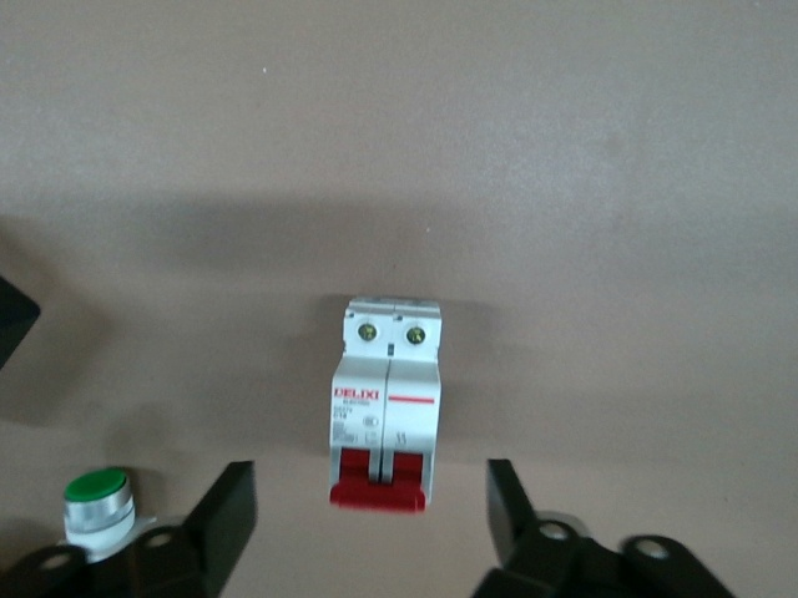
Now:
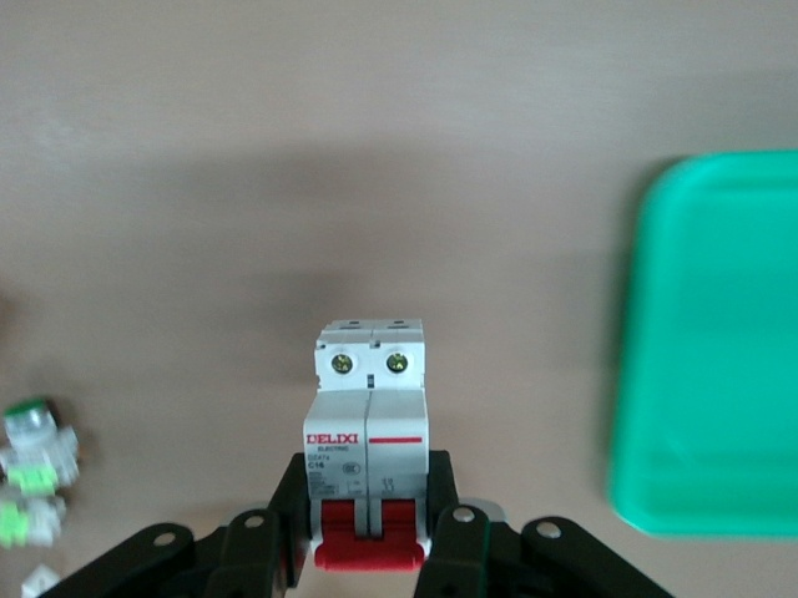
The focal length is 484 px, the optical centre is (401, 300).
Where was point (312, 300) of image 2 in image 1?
[568, 365]
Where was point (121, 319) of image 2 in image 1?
[271, 363]
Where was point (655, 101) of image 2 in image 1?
out of view
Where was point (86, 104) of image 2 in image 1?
[301, 40]
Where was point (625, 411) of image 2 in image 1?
out of view
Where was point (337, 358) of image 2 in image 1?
moved
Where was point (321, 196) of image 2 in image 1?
[619, 213]
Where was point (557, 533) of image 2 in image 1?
on the gripper
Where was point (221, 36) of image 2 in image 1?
out of view
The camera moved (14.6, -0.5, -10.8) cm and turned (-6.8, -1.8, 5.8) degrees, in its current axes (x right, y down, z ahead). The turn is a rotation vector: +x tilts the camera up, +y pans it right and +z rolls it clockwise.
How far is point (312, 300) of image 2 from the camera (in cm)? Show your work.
Match in image 1: (568, 365)
Lens distortion: small
Without the rotation = (568, 365) rotated by (6.8, 1.8, -5.8) degrees = (587, 290)
Shift in x = 587 - 312 = 275 px
Pixels from centre = 587 - 401 = 186 px
Depth = (focal length × move right - pixels from centre × move ahead) / shift = (484 × 14.6 - 186 × (-10.8)) / 275 = (7066.4 - (-2008.8)) / 275 = 9075.2 / 275 = 33.0 cm
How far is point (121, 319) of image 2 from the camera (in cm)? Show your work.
Match in image 1: (271, 363)
Lens distortion: small
Without the rotation = (271, 363) rotated by (6.8, 1.8, -5.8) degrees = (292, 317)
Shift in x = 292 - 121 = 171 px
Pixels from centre = 292 - 401 = -109 px
Depth = (focal length × move right - pixels from centre × move ahead) / shift = (484 × 14.6 - (-109) × (-10.8)) / 171 = (7066.4 - 1177.2) / 171 = 5889.2 / 171 = 34.4 cm
